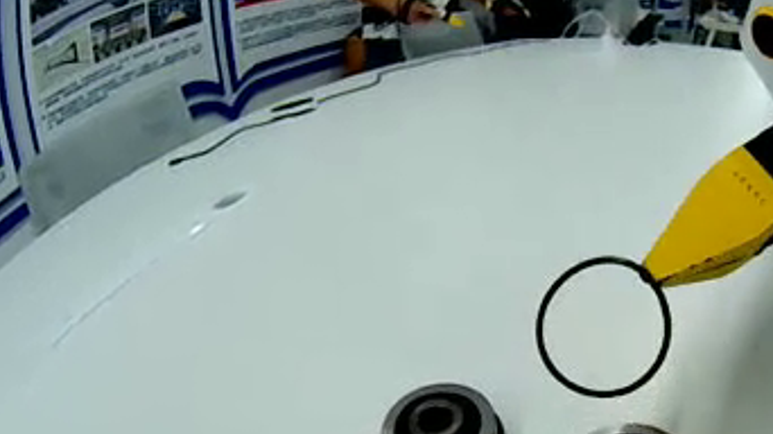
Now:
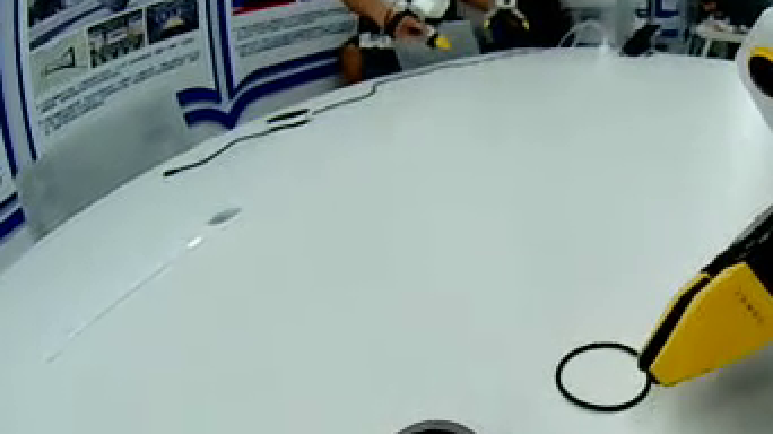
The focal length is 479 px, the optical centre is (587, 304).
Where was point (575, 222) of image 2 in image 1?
[580, 200]
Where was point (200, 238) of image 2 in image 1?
[203, 224]
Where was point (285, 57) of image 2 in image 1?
[288, 50]
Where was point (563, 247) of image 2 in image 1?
[569, 223]
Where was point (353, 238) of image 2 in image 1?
[359, 217]
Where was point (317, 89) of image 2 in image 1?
[321, 80]
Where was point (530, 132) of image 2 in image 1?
[534, 116]
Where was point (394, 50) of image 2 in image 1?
[399, 40]
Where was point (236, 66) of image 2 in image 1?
[239, 59]
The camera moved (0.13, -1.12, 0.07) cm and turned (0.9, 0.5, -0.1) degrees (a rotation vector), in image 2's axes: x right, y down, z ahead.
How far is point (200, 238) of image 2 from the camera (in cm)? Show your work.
In image 1: (203, 224)
Lens distortion: too large to triangulate
Depth ≈ 34.4 cm
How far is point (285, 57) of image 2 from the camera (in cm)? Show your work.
In image 1: (288, 50)
Lens distortion: too large to triangulate
Depth ≈ 182.8 cm
